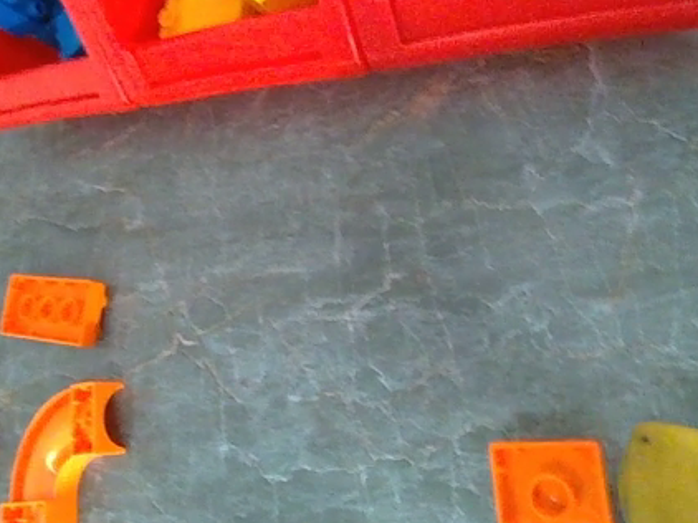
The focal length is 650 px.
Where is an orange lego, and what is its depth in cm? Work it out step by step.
Location: (549, 482)
Edge pixels: (496, 502), (608, 500)
Size in pixels = sqrt((608 - 496)^2 + (502 - 500)^2) = 112 px
Physical size: about 3.2 cm
Depth = focal length * physical size / size in pixels = 650 * 3.2 / 112 = 18.6 cm
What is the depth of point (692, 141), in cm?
20.4
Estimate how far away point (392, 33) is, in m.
0.23
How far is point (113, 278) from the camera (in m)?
0.32
